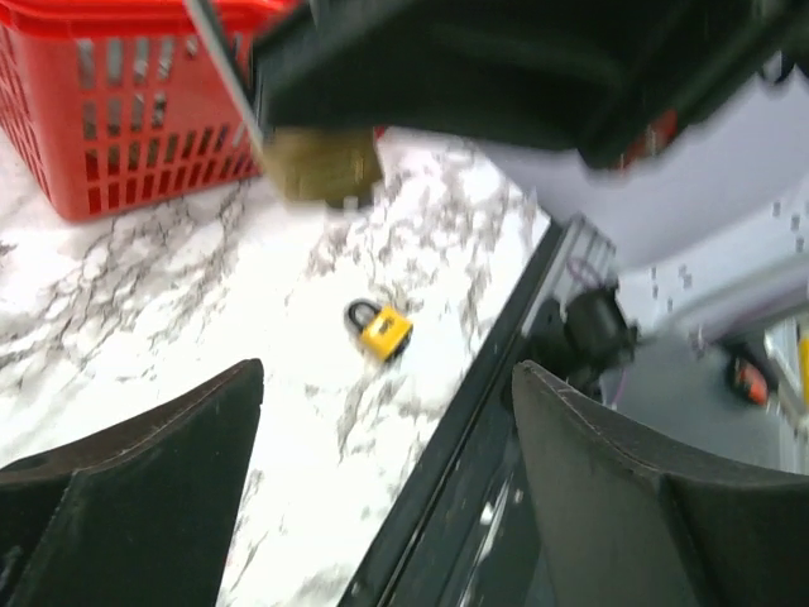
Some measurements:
Query: Please work out how wide the small yellow padlock @ column 383, row 331 is. (Unit: centimetres) Answer in JSON.
Result: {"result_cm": 5}
Query: how far between the red basket @ column 119, row 116 and the small yellow padlock @ column 383, row 331
(Unit: centimetres) Answer in JSON.
Result: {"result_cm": 28}
Query: I'm curious how long the small yellow padlock @ column 383, row 331 is. (Unit: centimetres) Answer in JSON.
Result: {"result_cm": 7}
Query: the depth at the small yellow padlock @ column 383, row 331? (Unit: centimetres) Answer in JSON.
Result: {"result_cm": 49}
